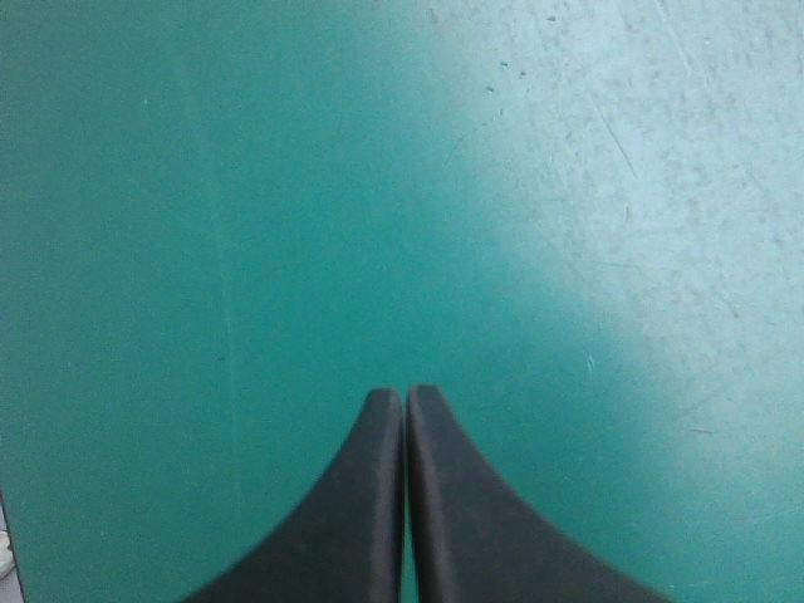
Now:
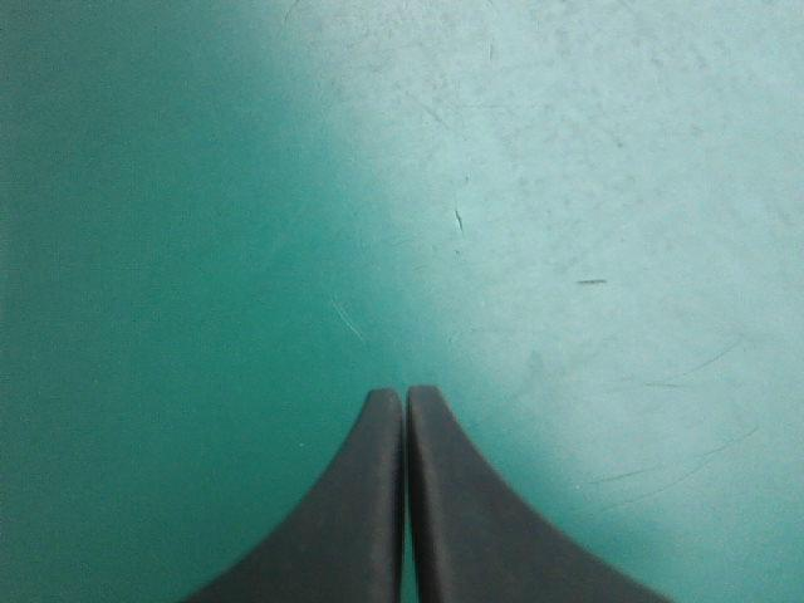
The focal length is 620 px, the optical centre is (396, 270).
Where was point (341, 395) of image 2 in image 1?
hidden
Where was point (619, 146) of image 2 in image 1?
[735, 318]
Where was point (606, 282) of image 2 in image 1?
[711, 434]
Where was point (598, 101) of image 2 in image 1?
[720, 274]
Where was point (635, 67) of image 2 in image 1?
[757, 246]
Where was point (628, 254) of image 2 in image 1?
[733, 413]
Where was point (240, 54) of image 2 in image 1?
[408, 196]
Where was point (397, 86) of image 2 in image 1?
[542, 239]
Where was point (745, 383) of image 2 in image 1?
out of view
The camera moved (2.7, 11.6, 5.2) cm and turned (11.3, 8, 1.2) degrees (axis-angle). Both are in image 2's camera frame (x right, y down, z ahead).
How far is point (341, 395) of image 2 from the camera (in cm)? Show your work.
Match in image 1: hidden, so can't triangulate
Depth ≈ 21.9 cm
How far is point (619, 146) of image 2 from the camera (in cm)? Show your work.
Match in image 1: (735, 318)
Lens distortion: small
Corrected for the turn = (735, 318) rotated by (-11.3, -8, -1.2) degrees = (641, 431)
Parallax in y = 431 - 146 = 285 px
Pixels from centre = 431 - 270 = 161 px
Depth = (focal length · move down - pixels from centre · move ahead) / parallax = (620 · 11.6 - 161 · 5.2) / 285 = (7192 - 837.2) / 285 = 6354.8 / 285 = 22.3 cm
